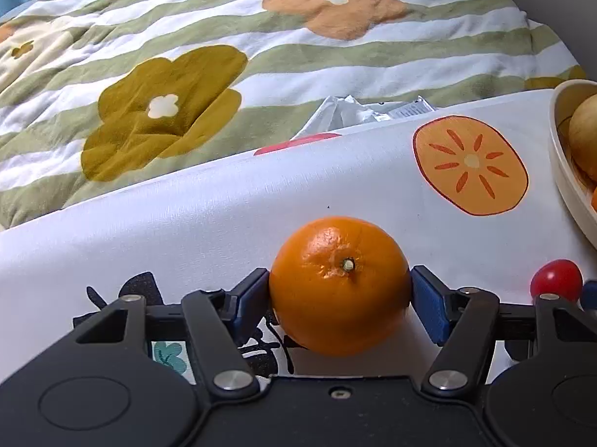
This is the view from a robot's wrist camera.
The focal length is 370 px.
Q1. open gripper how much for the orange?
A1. 5 centimetres

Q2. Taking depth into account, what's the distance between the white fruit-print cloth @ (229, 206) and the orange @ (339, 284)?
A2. 10 centimetres

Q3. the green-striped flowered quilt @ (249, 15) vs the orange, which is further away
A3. the green-striped flowered quilt

